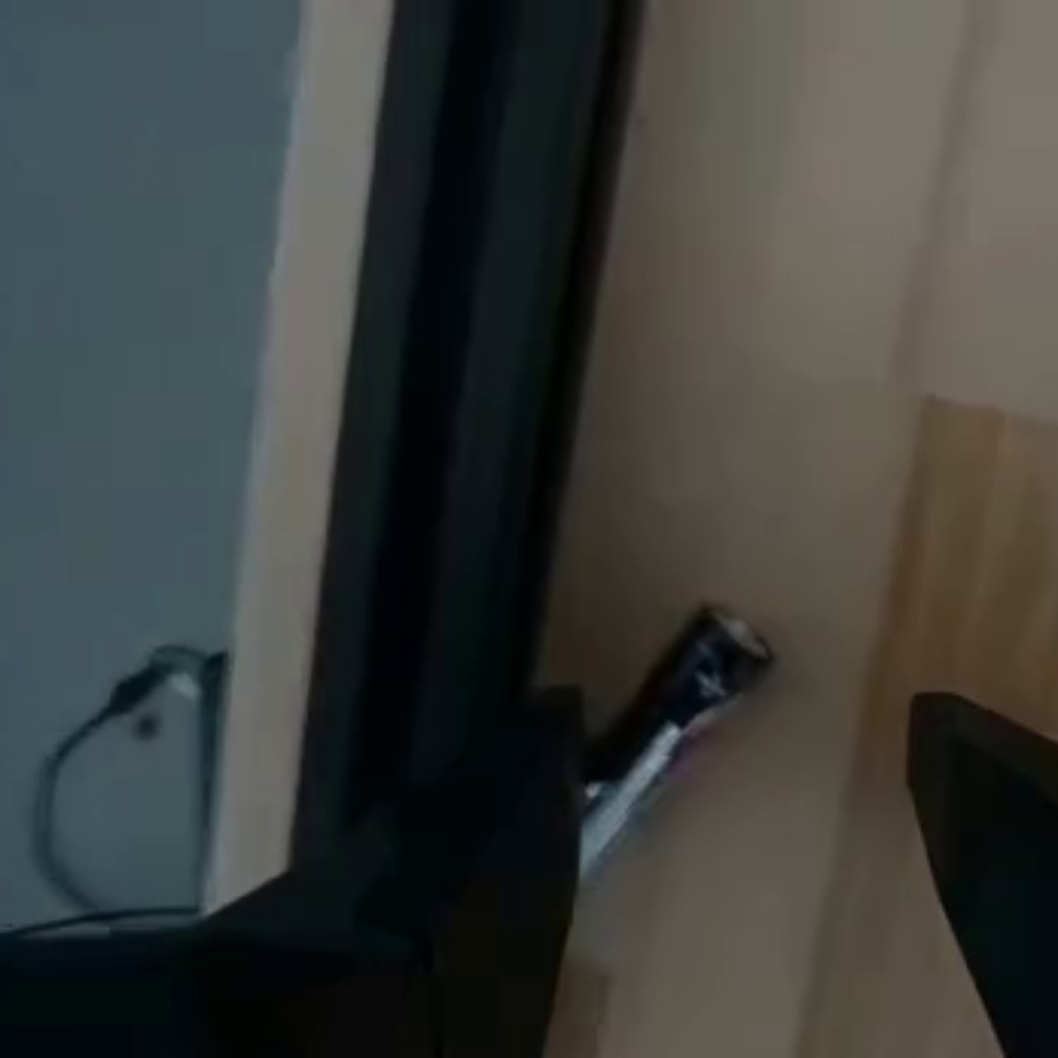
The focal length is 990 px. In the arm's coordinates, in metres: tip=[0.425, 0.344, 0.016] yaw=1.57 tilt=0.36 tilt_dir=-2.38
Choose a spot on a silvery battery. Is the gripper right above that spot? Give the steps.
Silvery battery: at (663, 727)
Going straight down, the gripper lands at: (751, 721)
Offset right in the picture ≈ -0.010 m
Offset up in the picture ≈ 0.000 m
Picture right, in the arm's axes = (cos(yaw), sin(yaw)) = (cos(1.57), sin(1.57)) = (0.001, 1.000)
Picture up, in the arm's axes = (-sin(yaw), cos(yaw)) = (-1.000, 0.001)
Move = offset right * picture right + offset up * picture up = -0.010 * (0.001, 1.000) + 0.000 * (-1.000, 0.001) = (0.000, -0.010) m
Goal = tip + move = (0.425, 0.344) + (0.000, -0.010) = (0.425, 0.334) m
Length of the move = sqrt(0.000^2 + (-0.010)^2) = 0.010 m
Lined up (within 0.02 m)? 0.010 < 0.02, so yes
